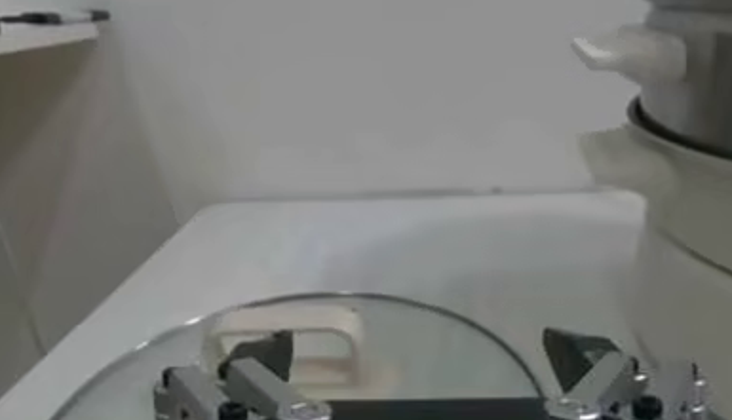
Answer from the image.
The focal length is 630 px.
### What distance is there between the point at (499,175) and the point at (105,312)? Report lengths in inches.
16.5 in

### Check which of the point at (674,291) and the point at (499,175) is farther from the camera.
the point at (499,175)

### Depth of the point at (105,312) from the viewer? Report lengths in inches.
20.2 in

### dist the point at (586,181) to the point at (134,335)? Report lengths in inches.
18.9 in

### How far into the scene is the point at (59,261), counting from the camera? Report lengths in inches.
32.4 in

